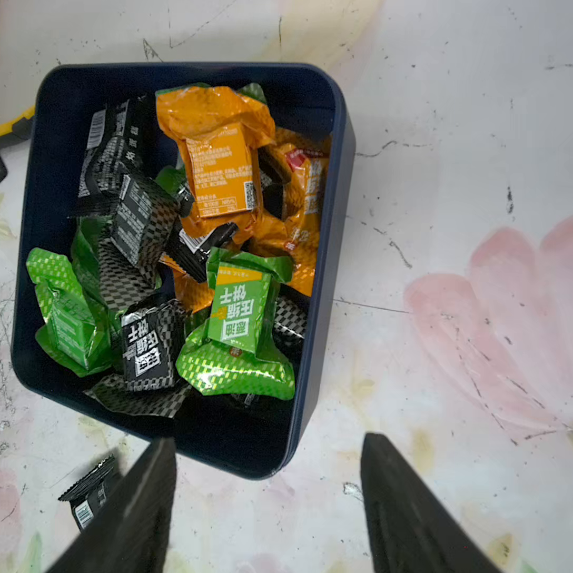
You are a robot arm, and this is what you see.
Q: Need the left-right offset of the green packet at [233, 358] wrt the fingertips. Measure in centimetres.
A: left 1.8
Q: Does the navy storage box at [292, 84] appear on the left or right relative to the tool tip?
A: right
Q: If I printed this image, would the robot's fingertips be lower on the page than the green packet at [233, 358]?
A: yes
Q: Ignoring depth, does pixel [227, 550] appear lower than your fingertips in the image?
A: yes
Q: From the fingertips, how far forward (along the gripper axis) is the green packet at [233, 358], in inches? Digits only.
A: 3.4
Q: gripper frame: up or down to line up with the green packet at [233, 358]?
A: down
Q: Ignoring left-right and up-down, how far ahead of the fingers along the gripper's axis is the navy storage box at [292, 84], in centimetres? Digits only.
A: 13.9
